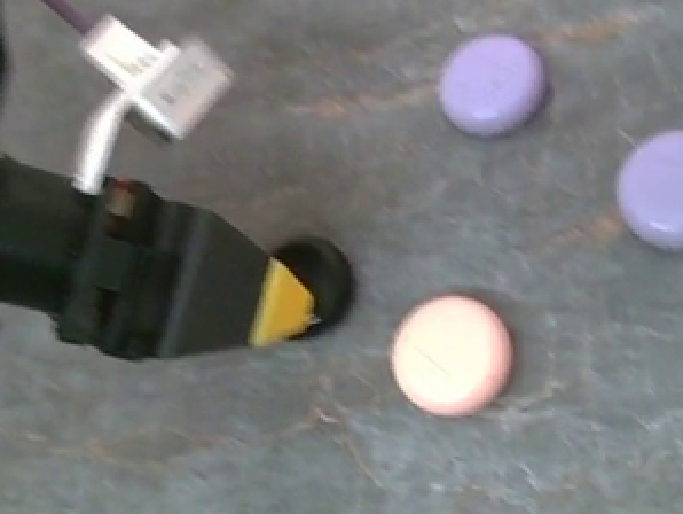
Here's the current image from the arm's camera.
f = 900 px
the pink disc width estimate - 49 mm
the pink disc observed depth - 363 mm
